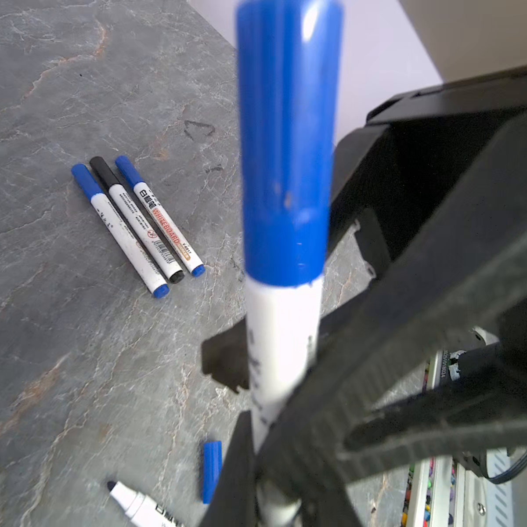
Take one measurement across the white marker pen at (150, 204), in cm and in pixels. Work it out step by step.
Actual size ≈ 13.9 cm
Endpoints: (117, 157), (201, 274)
Size in the image = √((201 - 117)² + (274 - 157)²) = 144 px
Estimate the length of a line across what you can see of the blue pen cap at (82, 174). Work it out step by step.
Actual size ≈ 3.4 cm
Endpoints: (75, 164), (95, 194)
Size in the image = √((95 - 75)² + (194 - 164)²) = 36 px
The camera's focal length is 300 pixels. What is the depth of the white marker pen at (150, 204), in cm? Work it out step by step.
Depth = focal length · actual size / size in the image = 300 · 13.9 / 144 = 29.0 cm
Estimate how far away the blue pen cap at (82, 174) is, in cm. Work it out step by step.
Depth = focal length · actual size / size in the image = 300 · 3.4 / 36 = 28.3 cm
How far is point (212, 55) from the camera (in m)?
0.492
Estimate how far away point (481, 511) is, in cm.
30.8
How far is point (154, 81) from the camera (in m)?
0.391
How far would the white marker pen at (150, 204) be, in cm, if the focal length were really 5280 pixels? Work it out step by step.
Depth = focal length · actual size / size in the image = 5280 · 13.9 / 144 = 509.7 cm
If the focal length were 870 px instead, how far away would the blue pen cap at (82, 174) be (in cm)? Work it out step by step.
Depth = focal length · actual size / size in the image = 870 · 3.4 / 36 = 82.2 cm
